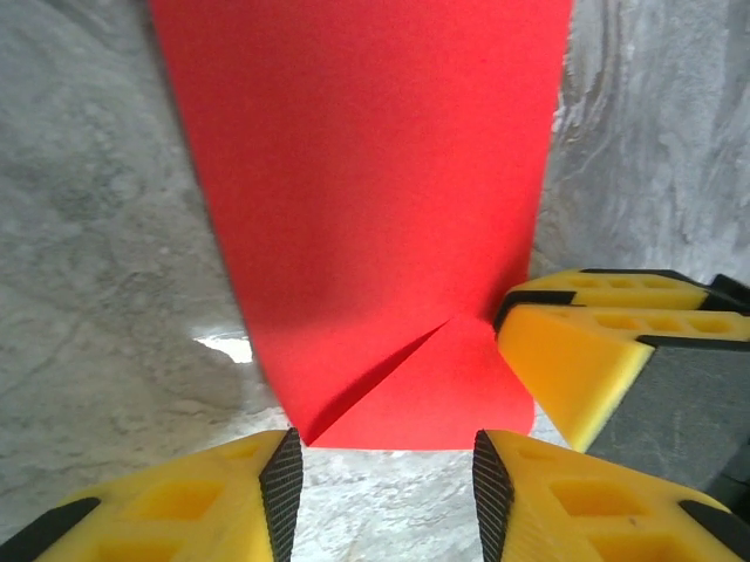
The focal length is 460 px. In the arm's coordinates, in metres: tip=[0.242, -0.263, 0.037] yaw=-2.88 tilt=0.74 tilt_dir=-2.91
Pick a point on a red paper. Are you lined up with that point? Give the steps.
Red paper: at (368, 135)
Where the gripper would land if it went straight down: (317, 394)
Error right in the picture ≈ 0.016 m
Error up in the picture ≈ 0.058 m
Picture right, in the arm's axes = (cos(yaw), sin(yaw)) = (cos(-2.88), sin(-2.88)) = (-0.966, -0.259)
Picture up, in the arm's axes = (-sin(yaw), cos(yaw)) = (0.259, -0.966)
Move = error right × picture right + error up × picture up = 0.016 × (-0.966, -0.259) + 0.058 × (0.259, -0.966) = (0.000, -0.060) m
Goal = tip + move = (0.242, -0.263) + (0.000, -0.060) = (0.242, -0.323) m
Distance to move = √(0.000² + (-0.060)²) = 0.060 m
Lined up (within 0.02 m)? 0.060 ≥ 0.02, so no
